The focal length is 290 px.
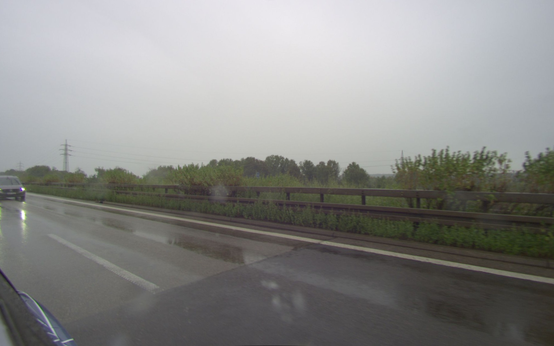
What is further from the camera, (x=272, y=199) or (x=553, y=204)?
(x=272, y=199)

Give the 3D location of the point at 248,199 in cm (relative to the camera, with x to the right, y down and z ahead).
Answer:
(-85, 94, 1012)

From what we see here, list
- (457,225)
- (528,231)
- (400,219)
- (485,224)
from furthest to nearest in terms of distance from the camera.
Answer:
(400,219)
(457,225)
(485,224)
(528,231)

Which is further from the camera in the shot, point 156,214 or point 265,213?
point 156,214

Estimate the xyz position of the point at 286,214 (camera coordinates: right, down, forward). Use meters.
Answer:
(0.40, 1.24, 8.69)

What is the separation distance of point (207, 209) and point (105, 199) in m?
10.7

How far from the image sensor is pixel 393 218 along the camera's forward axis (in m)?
6.83

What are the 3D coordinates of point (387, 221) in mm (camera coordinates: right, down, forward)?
(2741, 1163, 6898)

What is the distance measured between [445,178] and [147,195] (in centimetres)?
1326

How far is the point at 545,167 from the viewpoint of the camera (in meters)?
5.50

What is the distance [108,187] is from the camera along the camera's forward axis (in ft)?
63.3

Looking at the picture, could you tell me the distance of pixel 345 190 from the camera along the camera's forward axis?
25.9 feet

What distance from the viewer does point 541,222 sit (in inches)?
203

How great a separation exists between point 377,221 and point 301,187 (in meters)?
2.55

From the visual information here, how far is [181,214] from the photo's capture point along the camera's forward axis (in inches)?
470

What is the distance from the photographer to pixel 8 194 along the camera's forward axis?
2330 cm

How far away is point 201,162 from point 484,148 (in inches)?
392

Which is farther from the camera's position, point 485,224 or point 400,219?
point 400,219

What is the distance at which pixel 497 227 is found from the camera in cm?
556

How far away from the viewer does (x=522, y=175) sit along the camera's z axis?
5.72m

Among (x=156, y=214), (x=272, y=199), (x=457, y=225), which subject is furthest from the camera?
(x=156, y=214)

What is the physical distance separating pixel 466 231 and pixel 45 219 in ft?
44.4

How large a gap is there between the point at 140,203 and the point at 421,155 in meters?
13.5
